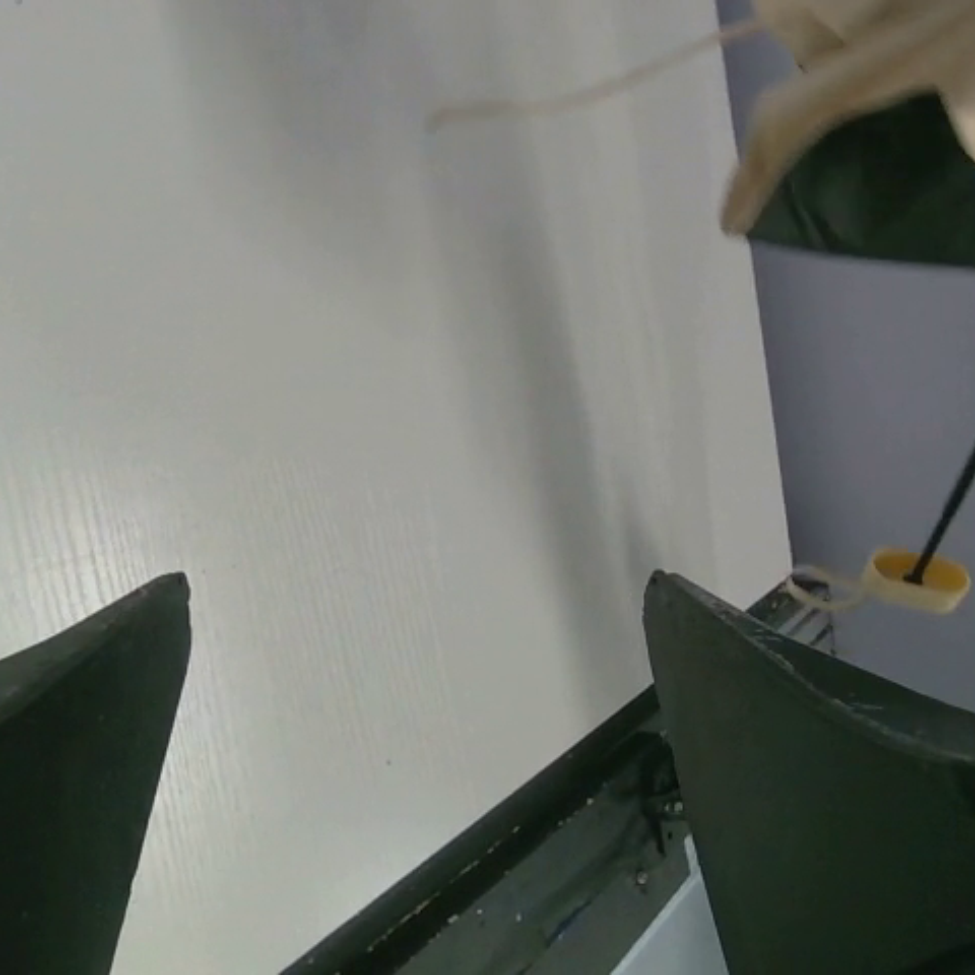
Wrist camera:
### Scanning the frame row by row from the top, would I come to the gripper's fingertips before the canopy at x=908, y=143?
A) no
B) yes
A)

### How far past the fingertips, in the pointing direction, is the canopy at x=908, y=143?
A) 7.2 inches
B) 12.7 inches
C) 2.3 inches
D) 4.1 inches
A)

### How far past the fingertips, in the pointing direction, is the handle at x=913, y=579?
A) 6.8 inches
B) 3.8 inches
A)

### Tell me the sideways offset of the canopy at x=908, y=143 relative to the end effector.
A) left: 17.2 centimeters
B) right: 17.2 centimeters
B)

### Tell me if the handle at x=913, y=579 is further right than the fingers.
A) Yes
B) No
A)

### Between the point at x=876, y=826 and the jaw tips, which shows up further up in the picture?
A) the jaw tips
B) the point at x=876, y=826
A)

